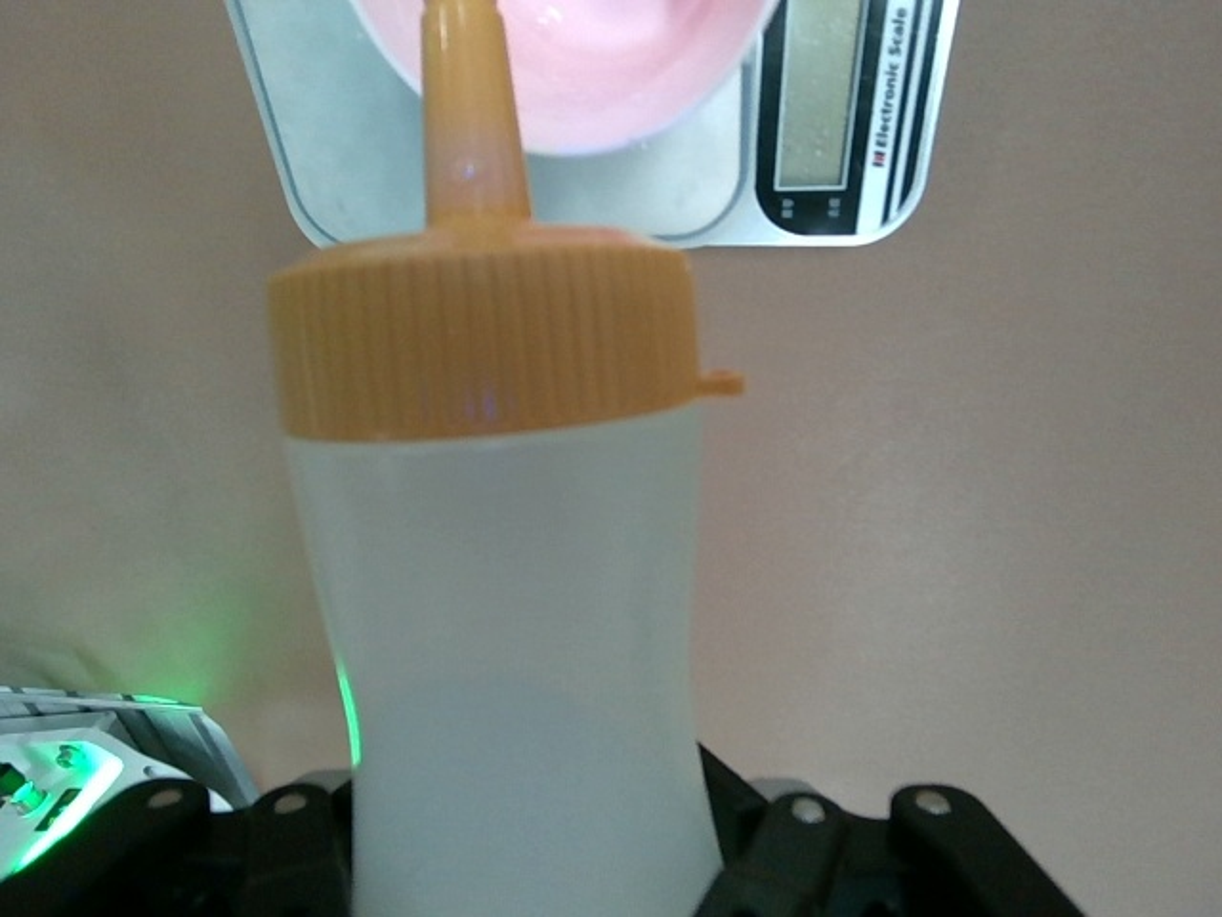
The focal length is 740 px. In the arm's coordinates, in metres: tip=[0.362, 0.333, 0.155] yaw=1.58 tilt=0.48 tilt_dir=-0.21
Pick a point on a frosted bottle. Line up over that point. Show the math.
Frosted bottle: pixel (518, 652)
Where the gripper would land: (626, 388)
Error right in the image ≈ 0.002 m
Error up in the image ≈ 0.064 m (measured parallel to the ground, though from here the point appears below the landing spot)
Image right, in the arm's axes = (cos(yaw), sin(yaw)) = (cos(1.58), sin(1.58)) = (-0.009, 1.000)
Image up, in the arm's axes = (-sin(yaw), cos(yaw)) = (-1.000, -0.009)
Move = error right × image right + error up × image up = 0.002 × (-0.009, 1.000) + 0.064 × (-1.000, -0.009) = (-0.064, 0.001) m
New position = tip + move = (0.362, 0.333) + (-0.064, 0.001) = (0.298, 0.334) m
Length of the move = √((-0.064)² + 0.001²) = 0.064 m
Lined up before the move (within 0.02 m)? 0.064 ≥ 0.02, so no
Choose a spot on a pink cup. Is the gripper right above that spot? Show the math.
Pink cup: pixel (594, 58)
Where the gripper would land: (626, 388)
Error right in the image ≈ -0.005 m
Error up in the image ≈ 0.121 m
Image right, in the arm's axes = (cos(yaw), sin(yaw)) = (cos(1.58), sin(1.58)) = (-0.009, 1.000)
Image up, in the arm's axes = (-sin(yaw), cos(yaw)) = (-1.000, -0.009)
Move = error right × image right + error up × image up = -0.005 × (-0.009, 1.000) + 0.121 × (-1.000, -0.009) = (-0.121, -0.006) m
New position = tip + move = (0.362, 0.333) + (-0.121, -0.006) = (0.241, 0.327) m
Length of the move = √((-0.121)² + (-0.006)²) = 0.121 m
Lined up (within 0.02 m)? 0.121 ≥ 0.02, so no
